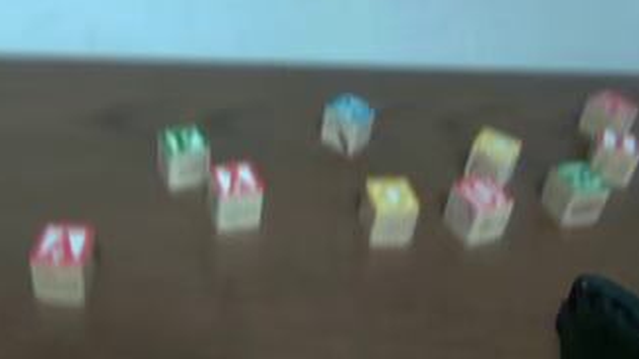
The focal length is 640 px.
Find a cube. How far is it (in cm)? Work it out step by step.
Pixel: (482, 204)
Endpoints: (454, 186), (502, 235)
Span in pixels = √((502 - 454)² + (235 - 186)²) = 69 px
True span ≈ 4.8 cm
Distance = focal length · true span / span in pixels = 640 · 4.8 / 69 = 44.5 cm
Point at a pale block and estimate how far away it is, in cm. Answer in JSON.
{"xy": [494, 150], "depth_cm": 47.6}
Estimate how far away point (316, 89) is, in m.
0.592
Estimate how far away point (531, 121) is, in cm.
57.2
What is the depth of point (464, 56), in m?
0.639
